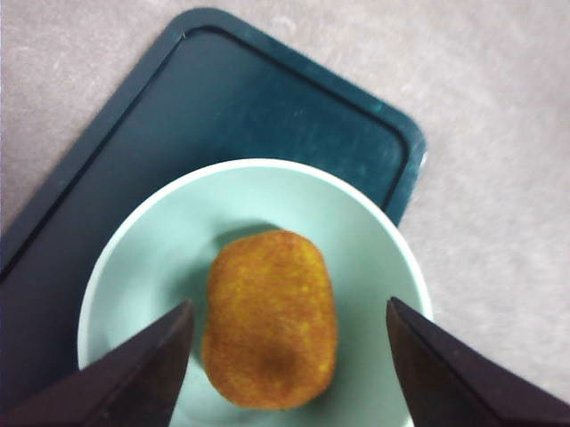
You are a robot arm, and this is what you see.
The bowl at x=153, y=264 sits on which side of the fingers, left or right? Answer: left
Guess how far the bowl is from the lens. (in millimeters) Answer: 176
